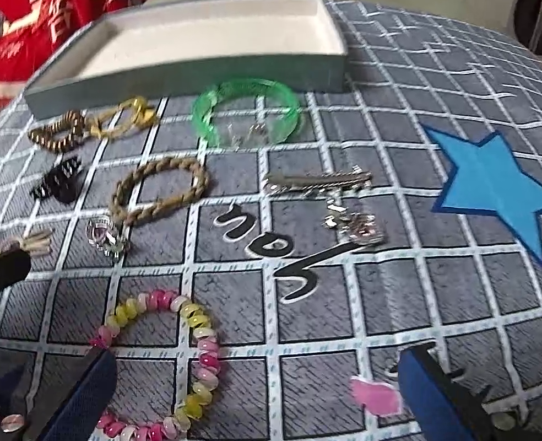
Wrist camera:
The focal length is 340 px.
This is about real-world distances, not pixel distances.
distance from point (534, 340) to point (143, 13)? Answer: about 51.7 cm
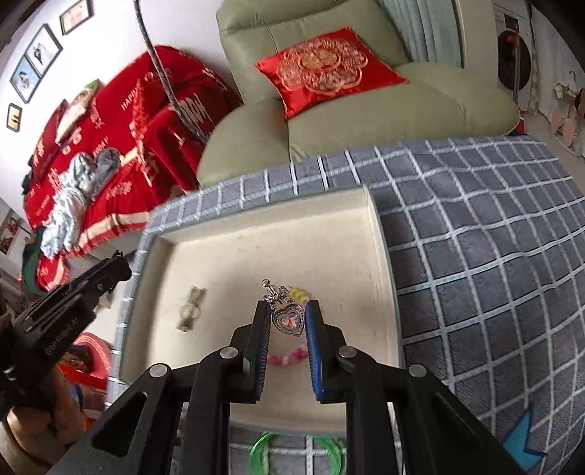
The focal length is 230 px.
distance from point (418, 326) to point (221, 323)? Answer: about 18.5 cm
